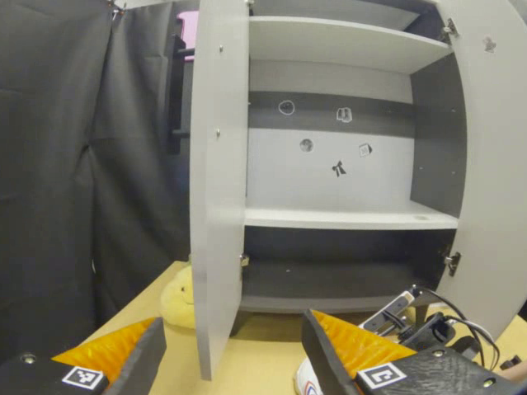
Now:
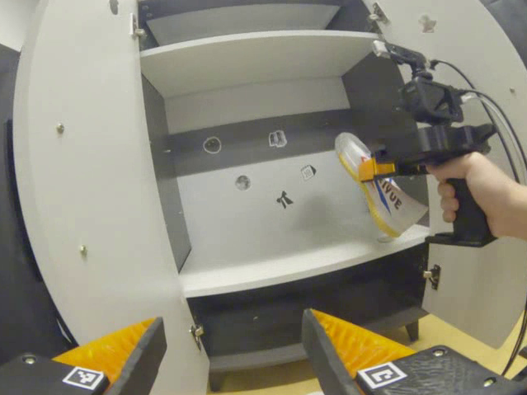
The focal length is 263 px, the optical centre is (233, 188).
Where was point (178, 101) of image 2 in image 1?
[263, 65]
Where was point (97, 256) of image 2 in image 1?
[215, 150]
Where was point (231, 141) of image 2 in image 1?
[305, 109]
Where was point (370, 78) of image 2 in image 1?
[435, 82]
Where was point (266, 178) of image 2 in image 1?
[328, 146]
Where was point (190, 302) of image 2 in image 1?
[247, 230]
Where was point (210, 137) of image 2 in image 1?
[286, 100]
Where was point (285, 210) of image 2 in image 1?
[338, 177]
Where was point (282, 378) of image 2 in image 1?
[295, 330]
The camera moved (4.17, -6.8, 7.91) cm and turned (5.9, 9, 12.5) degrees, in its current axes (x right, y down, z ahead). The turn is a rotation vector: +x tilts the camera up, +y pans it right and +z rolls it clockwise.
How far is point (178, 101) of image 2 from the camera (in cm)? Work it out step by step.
In image 1: (263, 65)
Lens distortion: too large to triangulate
Depth: about 61.9 cm
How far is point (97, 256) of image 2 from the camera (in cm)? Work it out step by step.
In image 1: (215, 150)
Lens distortion: too large to triangulate
Depth: about 18.4 cm
